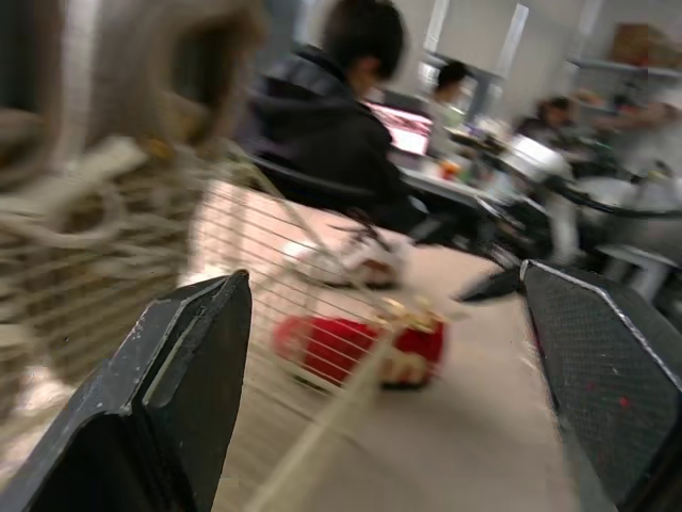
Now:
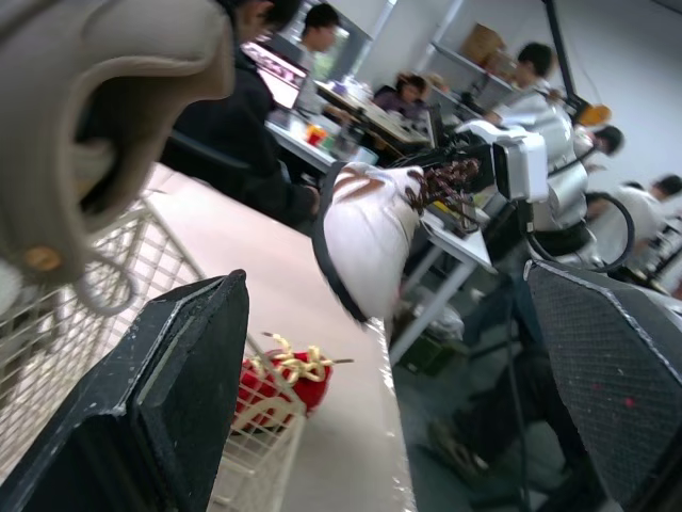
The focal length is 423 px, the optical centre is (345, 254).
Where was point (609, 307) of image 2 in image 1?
on the gripper
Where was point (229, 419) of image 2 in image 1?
on the gripper
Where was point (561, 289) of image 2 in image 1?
on the gripper
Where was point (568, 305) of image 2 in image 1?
on the gripper
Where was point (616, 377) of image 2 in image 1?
on the gripper
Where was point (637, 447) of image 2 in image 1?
on the gripper
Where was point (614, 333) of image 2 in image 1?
on the gripper
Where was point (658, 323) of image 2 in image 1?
on the gripper
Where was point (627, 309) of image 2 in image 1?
on the gripper
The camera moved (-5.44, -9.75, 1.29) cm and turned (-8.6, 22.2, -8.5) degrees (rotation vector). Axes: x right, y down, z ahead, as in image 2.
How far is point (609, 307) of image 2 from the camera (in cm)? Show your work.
In image 1: it moves with the camera, so can't triangulate
Estimated depth ≈ 7.1 cm
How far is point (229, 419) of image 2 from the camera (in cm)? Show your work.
In image 1: it moves with the camera, so can't triangulate
Estimated depth ≈ 8.7 cm
